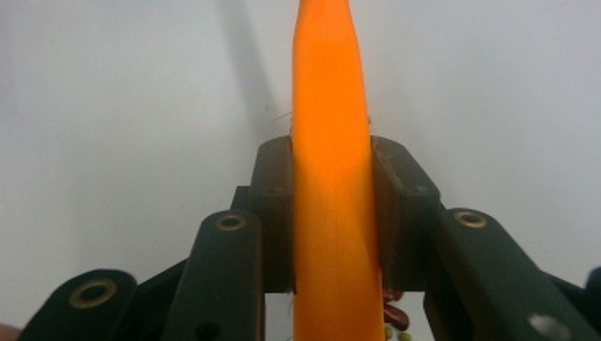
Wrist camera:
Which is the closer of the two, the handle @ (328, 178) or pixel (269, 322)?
the handle @ (328, 178)

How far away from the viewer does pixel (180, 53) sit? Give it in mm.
213 millimeters

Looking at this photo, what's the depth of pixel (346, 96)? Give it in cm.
8.9 centimeters

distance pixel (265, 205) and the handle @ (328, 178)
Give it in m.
0.020 meters

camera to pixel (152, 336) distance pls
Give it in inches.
2.4 inches

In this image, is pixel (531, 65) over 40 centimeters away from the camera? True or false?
false

